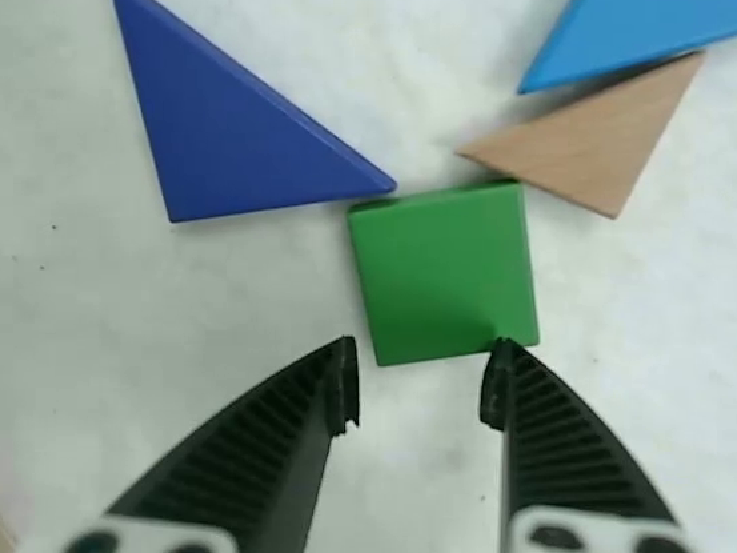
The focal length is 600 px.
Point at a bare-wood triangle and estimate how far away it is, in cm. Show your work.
Pixel: (596, 140)
Endpoints: (579, 99), (623, 208)
Size in the image = √((623 - 579)² + (208 - 99)²) = 118 px
Real size ≈ 2.2 cm
Depth = focal length × real size / size in the image = 600 × 2.2 / 118 = 11.2 cm
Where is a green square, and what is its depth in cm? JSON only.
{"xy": [441, 271], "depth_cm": 12.2}
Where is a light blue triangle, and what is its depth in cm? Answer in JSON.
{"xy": [641, 7], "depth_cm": 10.3}
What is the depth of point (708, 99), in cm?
11.6
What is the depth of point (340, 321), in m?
0.14
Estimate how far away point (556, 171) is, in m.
0.11
